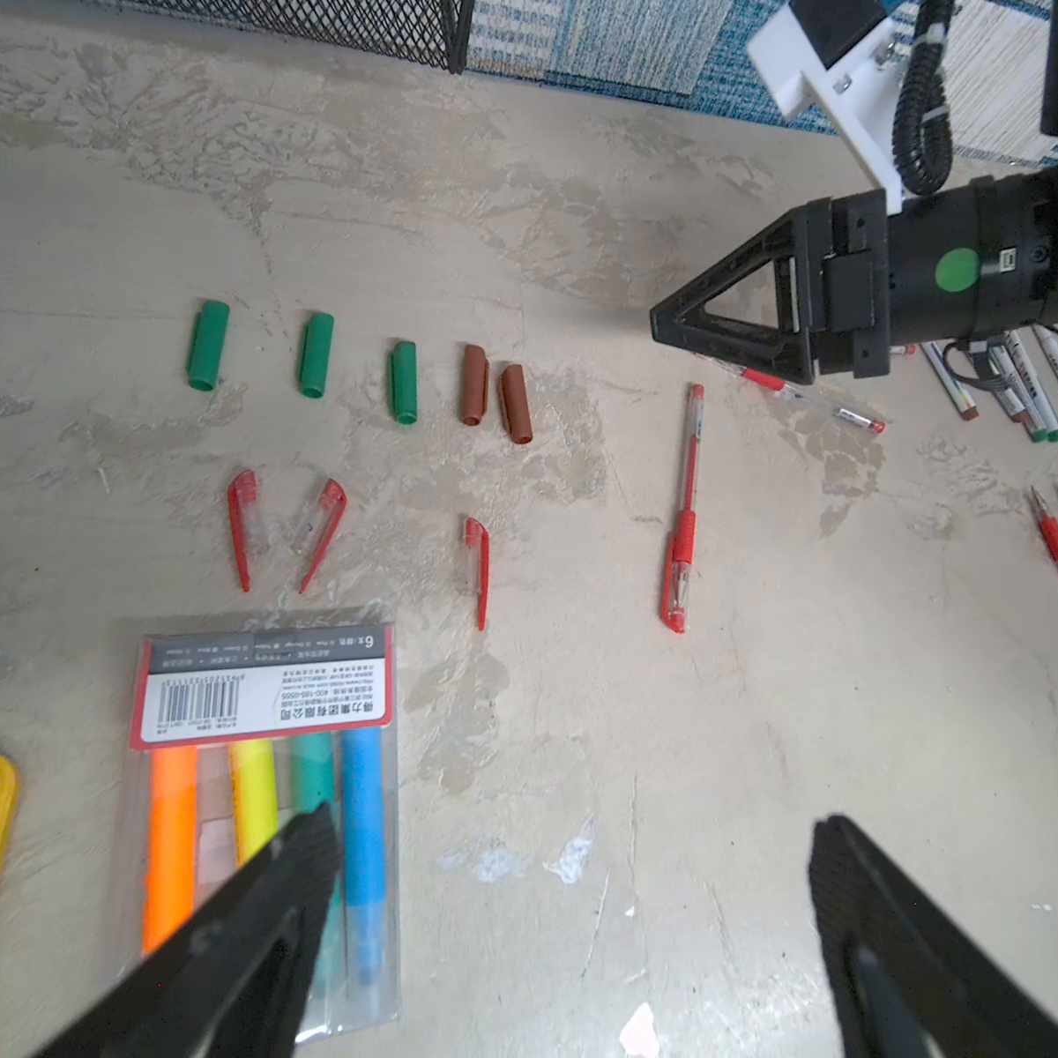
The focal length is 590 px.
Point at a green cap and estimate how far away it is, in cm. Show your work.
Position in the image: (320, 328)
Endpoints: (309, 397), (320, 312)
Span in pixels = sqrt((320 - 309)^2 + (397 - 312)^2) = 86 px
True span ≈ 4.5 cm
Depth = focal length * true span / span in pixels = 590 * 4.5 / 86 = 30.9 cm
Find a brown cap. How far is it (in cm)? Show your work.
Position in the image: (514, 402)
Endpoints: (508, 366), (522, 444)
Span in pixels = sqrt((522 - 508)^2 + (444 - 366)^2) = 79 px
True span ≈ 4.3 cm
Depth = focal length * true span / span in pixels = 590 * 4.3 / 79 = 32.1 cm
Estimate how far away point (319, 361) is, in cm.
29.5
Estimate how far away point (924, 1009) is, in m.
0.066
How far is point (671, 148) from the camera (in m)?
0.453
